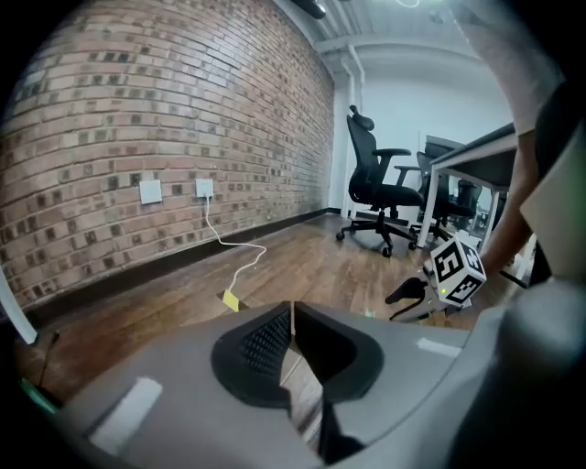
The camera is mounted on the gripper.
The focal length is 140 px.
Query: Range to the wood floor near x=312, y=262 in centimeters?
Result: 72.8 cm
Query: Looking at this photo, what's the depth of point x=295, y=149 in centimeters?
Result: 118.2 cm
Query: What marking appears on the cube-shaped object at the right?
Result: It bears black-and-white square marker patterns resembling fiducial tags.
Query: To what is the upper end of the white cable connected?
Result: An outlet on the wall
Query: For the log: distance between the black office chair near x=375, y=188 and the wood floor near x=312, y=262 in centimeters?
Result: 65.2 cm
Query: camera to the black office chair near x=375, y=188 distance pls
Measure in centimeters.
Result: 82.4 cm
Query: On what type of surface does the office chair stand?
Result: A brown wood floor
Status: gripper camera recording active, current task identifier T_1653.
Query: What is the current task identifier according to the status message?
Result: T_1653
